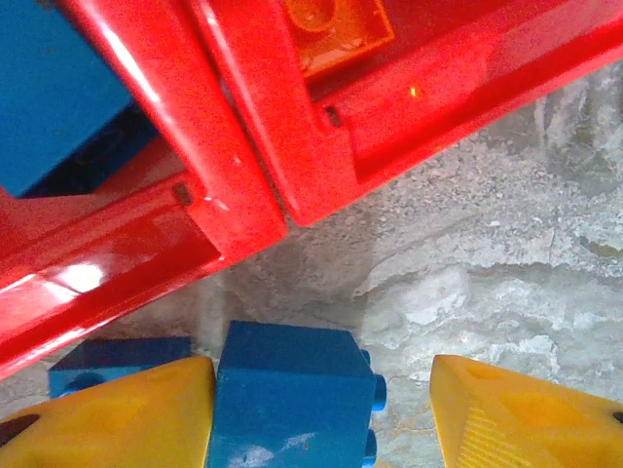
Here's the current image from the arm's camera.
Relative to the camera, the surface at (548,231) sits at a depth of 12.8 centimeters.
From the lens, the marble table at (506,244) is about 12.6 centimeters away.
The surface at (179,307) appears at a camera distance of 11.6 centimeters.
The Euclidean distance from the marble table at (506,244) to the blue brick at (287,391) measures 8.6 centimeters.
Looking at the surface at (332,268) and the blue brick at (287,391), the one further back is the surface at (332,268).
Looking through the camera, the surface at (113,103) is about 7.5 centimeters away.
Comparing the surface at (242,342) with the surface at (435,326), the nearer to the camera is the surface at (242,342).
